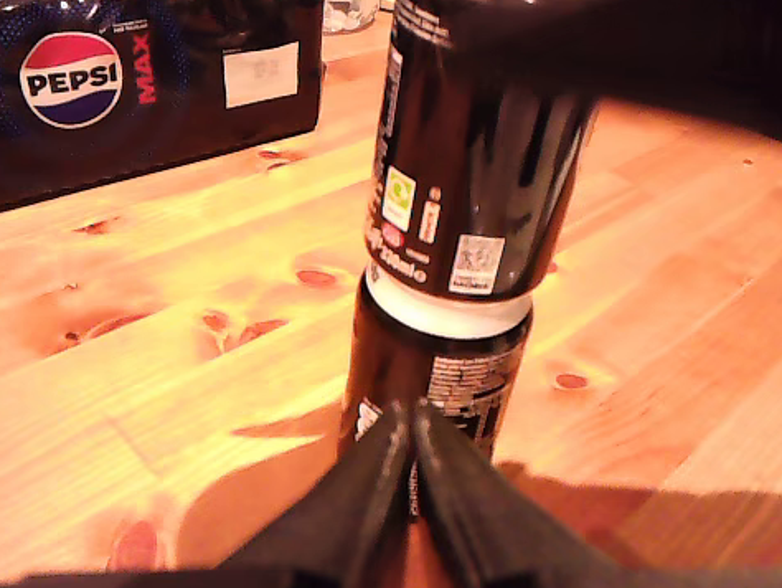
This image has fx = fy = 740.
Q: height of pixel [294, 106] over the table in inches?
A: 1.0 inches
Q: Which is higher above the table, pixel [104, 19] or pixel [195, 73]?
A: pixel [104, 19]
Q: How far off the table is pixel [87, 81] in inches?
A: 2.8 inches
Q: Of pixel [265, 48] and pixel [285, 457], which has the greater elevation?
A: pixel [265, 48]
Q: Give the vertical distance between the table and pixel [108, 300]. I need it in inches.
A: 0.0 inches
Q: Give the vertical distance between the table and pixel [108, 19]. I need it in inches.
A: 4.1 inches
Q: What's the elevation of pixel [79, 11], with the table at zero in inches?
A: 4.3 inches
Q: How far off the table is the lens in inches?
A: 10.3 inches
